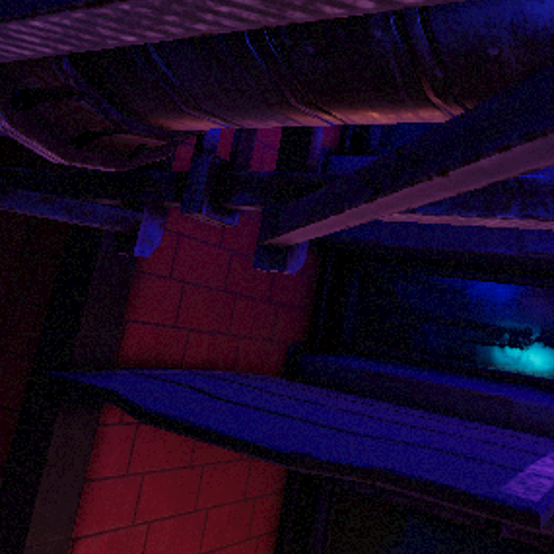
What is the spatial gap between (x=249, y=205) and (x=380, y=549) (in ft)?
22.9

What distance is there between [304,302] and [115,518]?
3.87 m

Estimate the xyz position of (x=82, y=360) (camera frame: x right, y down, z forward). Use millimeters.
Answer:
(-1755, 691, 5983)

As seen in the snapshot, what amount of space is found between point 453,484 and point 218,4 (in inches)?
130

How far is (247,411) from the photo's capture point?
5.17m

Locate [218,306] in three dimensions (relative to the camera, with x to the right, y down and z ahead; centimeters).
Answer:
(-69, 28, 780)

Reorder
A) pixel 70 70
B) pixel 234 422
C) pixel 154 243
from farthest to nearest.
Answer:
1. pixel 234 422
2. pixel 154 243
3. pixel 70 70

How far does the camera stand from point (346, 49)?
1717 millimetres

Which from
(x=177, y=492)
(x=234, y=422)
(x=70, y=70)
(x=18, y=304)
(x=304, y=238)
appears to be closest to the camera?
(x=70, y=70)

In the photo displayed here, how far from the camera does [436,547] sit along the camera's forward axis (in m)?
8.61

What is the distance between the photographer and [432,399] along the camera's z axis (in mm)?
8138

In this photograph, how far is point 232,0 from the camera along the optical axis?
46.3 inches

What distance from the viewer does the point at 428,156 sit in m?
1.49

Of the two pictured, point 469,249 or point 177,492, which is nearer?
point 177,492

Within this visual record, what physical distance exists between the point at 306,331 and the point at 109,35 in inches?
327

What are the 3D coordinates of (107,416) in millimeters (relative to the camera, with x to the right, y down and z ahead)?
(-1646, 1292, 6561)

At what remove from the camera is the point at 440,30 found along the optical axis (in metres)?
1.53

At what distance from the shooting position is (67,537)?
242 inches

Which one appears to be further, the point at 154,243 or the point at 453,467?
the point at 453,467

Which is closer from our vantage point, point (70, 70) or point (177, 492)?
point (70, 70)

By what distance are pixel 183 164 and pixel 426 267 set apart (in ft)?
12.9

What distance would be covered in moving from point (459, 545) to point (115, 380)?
203 inches

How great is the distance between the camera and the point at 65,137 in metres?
2.69
